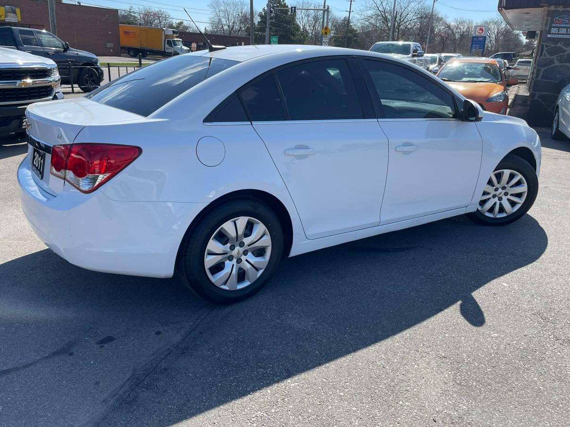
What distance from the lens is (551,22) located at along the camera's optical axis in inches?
481

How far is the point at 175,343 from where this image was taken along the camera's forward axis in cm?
291

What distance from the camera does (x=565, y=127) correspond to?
9710 millimetres

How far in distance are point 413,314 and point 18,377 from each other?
8.00 feet

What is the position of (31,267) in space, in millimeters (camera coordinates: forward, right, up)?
(3752, -1983, -423)

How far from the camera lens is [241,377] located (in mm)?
2625

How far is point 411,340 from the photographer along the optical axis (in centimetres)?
304

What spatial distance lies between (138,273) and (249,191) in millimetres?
878

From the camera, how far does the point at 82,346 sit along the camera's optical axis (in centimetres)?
282

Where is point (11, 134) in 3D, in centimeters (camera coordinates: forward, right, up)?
(887, -508, 147)

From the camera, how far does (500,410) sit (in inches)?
97.7

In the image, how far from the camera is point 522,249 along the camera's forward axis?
14.9ft

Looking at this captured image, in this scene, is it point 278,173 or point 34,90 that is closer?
point 278,173

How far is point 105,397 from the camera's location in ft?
7.97

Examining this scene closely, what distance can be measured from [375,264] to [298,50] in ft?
6.11

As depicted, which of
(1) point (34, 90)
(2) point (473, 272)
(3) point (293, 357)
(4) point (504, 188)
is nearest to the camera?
(3) point (293, 357)

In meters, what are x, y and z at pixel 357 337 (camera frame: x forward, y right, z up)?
(3.04, 0.45, -0.79)

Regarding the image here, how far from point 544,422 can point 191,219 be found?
218 centimetres

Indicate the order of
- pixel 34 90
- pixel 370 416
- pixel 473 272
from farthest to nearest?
pixel 34 90 > pixel 473 272 > pixel 370 416

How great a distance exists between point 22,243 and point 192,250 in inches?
80.7

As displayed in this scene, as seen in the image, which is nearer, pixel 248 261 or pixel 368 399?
pixel 368 399

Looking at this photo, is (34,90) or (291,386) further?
(34,90)

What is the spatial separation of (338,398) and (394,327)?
2.74 ft
